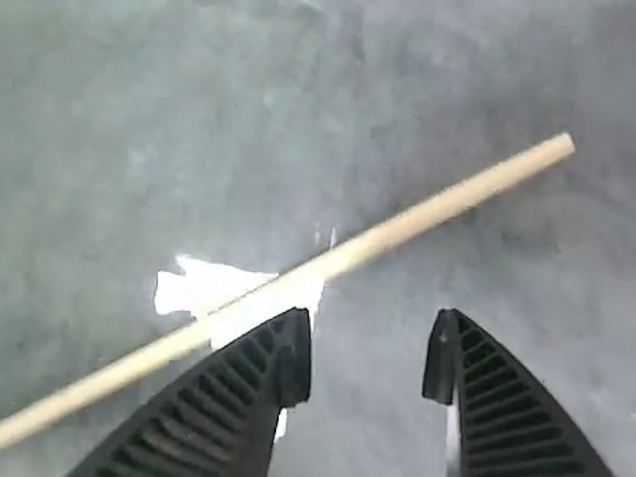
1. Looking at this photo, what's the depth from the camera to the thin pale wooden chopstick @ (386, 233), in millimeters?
Approximately 151 mm
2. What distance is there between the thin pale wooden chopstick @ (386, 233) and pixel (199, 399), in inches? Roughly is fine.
Approximately 3 in
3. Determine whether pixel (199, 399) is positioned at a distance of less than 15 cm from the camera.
Yes
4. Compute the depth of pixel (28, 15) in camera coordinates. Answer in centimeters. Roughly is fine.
Approximately 16 cm
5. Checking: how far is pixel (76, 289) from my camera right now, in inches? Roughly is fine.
Approximately 7 in
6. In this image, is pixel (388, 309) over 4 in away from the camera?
Yes
